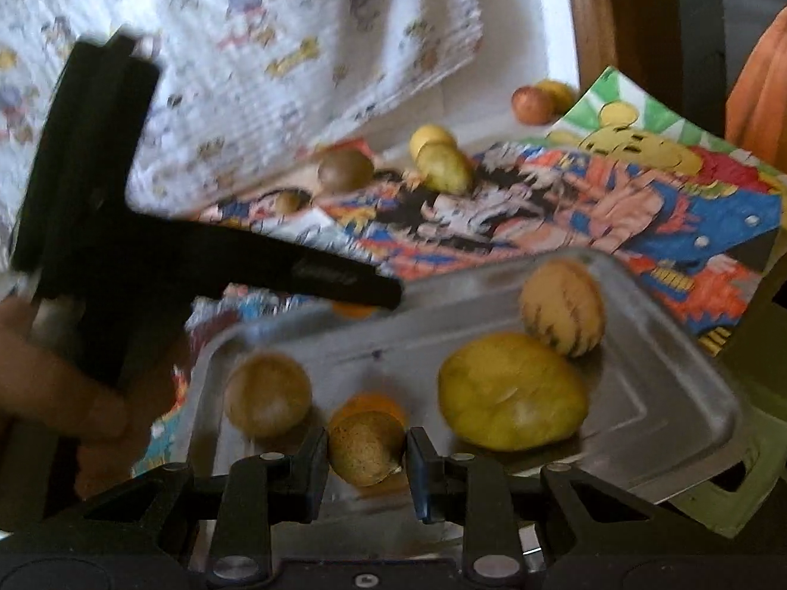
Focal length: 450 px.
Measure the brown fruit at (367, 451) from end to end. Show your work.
True size ≈ 2.1 cm
Edges: (367, 412), (367, 486)
Size in pixels = 486 - 412 = 74 px
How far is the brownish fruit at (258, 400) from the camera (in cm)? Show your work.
True size ≈ 4.9 cm
Edges: (229, 421), (302, 369)
Size in pixels = √((302 - 229)² + (421 - 369)²) = 90 px
Depth = focal length × true size / size in pixels = 450 × 4.9 / 90 = 24.5 cm
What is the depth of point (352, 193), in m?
0.487
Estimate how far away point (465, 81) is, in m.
0.575
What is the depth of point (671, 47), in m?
0.506
